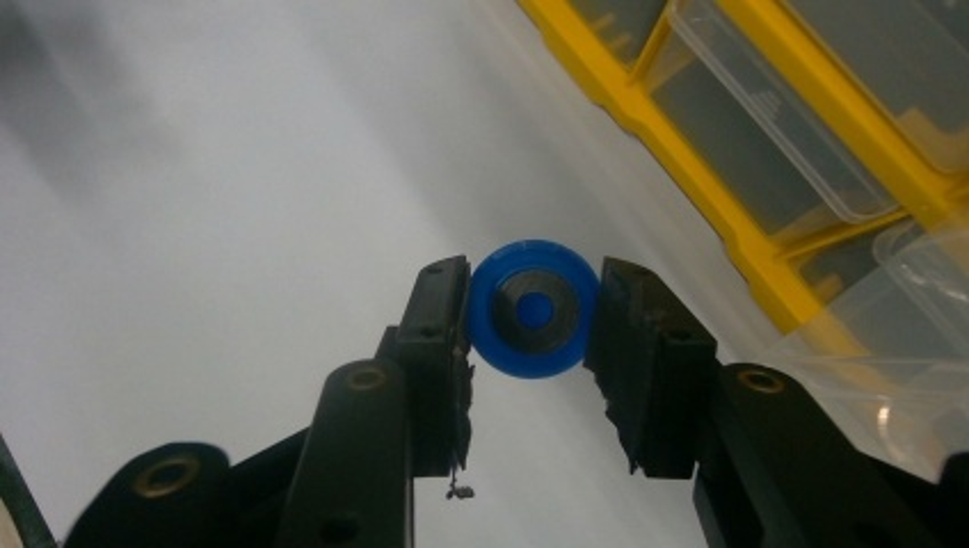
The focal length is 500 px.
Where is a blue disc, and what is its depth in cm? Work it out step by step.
Position in the image: (533, 279)
Endpoints: (516, 376), (543, 240)
Apparent size = √((543 - 516)² + (376 - 240)²) = 139 px
Real size ≈ 2.9 cm
Depth = focal length × real size / apparent size = 500 × 2.9 / 139 = 10.4 cm
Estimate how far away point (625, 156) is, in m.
0.293
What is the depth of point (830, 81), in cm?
17.0
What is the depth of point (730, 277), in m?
0.280
